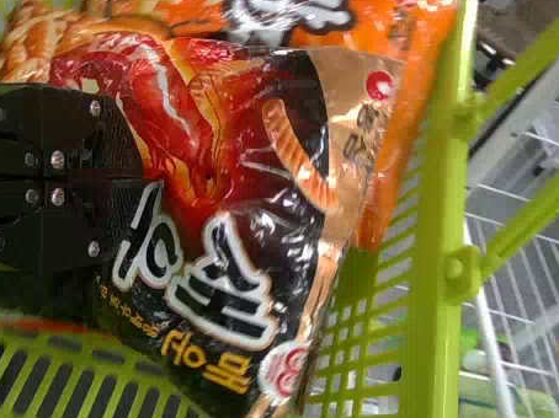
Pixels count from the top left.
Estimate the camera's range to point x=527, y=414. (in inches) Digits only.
22.6
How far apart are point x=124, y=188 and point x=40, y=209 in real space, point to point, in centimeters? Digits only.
3.7
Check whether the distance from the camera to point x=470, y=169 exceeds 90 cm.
No.
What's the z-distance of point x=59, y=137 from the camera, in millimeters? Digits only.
127
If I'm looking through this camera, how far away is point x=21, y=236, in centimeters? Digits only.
11.8
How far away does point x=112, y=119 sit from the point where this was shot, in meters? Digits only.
0.151
